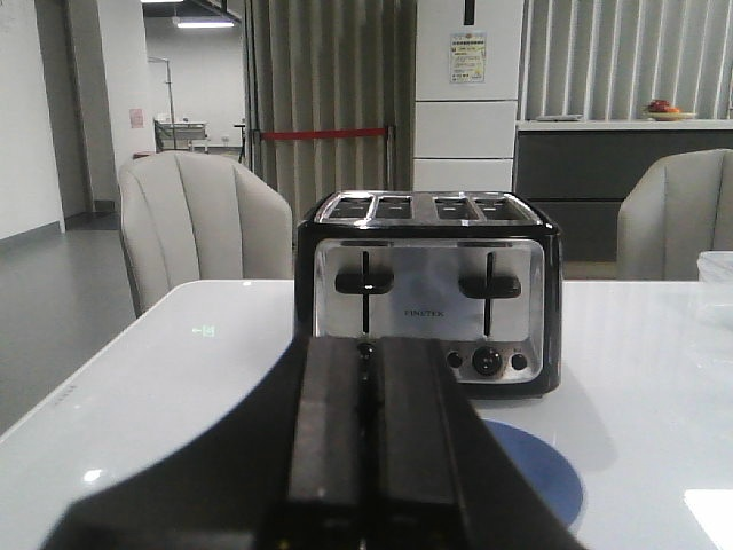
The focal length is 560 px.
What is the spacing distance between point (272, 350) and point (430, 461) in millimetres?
623

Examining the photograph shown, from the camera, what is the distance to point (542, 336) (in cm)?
52.5

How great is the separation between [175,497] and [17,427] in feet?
1.829

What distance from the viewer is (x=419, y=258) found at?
0.523m

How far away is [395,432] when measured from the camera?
8.3 centimetres

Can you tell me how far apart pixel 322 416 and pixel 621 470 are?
0.444 meters

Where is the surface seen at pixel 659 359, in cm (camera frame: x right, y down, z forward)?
(33.5, 12.6, 65.0)

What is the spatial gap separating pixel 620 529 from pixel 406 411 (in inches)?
14.93

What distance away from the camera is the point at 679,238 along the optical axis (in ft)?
5.471

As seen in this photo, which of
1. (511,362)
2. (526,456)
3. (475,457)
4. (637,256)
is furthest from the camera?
(637,256)

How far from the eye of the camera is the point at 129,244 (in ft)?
4.664

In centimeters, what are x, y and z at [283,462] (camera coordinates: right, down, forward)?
(-1.1, 2.8, 7.5)

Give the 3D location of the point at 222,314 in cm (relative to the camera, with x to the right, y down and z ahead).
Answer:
(-20.7, 9.3, 80.6)

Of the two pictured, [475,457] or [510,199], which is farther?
[510,199]

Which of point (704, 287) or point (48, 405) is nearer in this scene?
point (48, 405)

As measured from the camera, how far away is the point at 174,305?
0.845 metres

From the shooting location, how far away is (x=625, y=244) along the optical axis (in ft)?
5.400

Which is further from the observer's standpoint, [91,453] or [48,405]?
[48,405]

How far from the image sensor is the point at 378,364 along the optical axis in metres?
0.105

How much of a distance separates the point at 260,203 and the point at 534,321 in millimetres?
1251

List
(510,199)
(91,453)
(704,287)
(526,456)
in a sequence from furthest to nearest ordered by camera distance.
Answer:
1. (704,287)
2. (510,199)
3. (91,453)
4. (526,456)

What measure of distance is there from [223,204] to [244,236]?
11.3cm

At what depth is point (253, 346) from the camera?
693mm
